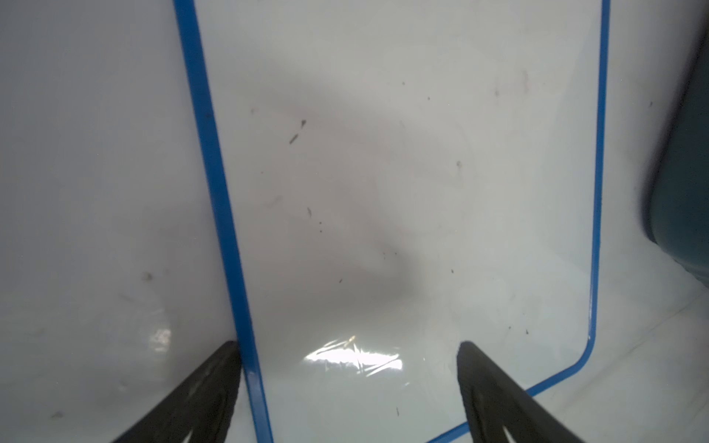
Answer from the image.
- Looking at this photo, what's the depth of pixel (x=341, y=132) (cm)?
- 9.8 centimetres.
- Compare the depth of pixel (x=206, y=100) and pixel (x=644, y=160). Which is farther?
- Pixel (x=644, y=160).
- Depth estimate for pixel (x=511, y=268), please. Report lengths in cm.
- 13.6 centimetres.
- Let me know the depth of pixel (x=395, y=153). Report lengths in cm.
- 10.6 centimetres.
